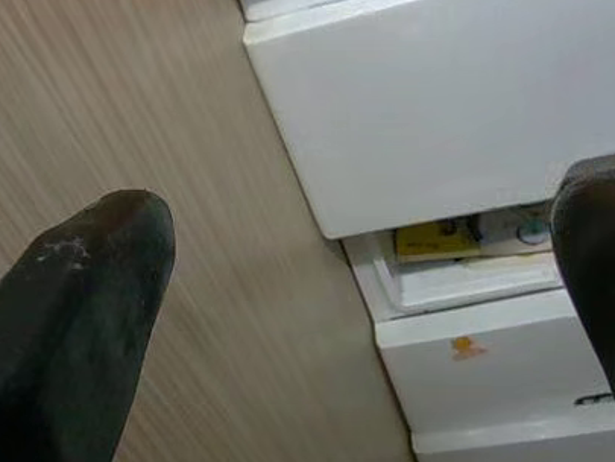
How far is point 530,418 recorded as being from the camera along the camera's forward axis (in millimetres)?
545

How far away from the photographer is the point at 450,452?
0.560 metres

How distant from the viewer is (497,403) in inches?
20.90

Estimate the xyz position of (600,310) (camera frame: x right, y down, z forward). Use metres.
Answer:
(0.041, 0.011, 0.086)

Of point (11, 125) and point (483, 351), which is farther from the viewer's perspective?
point (483, 351)

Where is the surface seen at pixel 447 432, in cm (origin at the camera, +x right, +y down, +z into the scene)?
(12.6, 18.1, 56.3)

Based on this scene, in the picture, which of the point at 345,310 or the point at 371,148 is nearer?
the point at 371,148

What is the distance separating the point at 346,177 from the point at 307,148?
0.097ft

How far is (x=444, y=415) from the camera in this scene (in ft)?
1.792

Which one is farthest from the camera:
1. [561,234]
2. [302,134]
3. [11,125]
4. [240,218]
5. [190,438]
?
[302,134]

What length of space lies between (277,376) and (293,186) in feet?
0.377

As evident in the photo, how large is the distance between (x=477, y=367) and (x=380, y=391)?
81 mm

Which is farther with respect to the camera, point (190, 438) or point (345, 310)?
point (345, 310)

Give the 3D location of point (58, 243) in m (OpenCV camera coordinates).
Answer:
(-0.030, 0.002, 0.075)

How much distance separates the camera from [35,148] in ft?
0.464

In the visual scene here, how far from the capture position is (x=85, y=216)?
8.3 centimetres

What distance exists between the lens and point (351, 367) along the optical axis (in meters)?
0.411

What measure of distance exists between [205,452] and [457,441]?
41.6cm

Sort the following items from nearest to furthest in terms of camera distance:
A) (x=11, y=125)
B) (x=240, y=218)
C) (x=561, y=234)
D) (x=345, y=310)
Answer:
1. (x=561, y=234)
2. (x=11, y=125)
3. (x=240, y=218)
4. (x=345, y=310)

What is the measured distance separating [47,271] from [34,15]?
0.342ft

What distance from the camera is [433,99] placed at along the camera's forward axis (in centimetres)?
31.2

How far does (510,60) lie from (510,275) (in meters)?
0.213

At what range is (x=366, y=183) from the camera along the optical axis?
0.352m
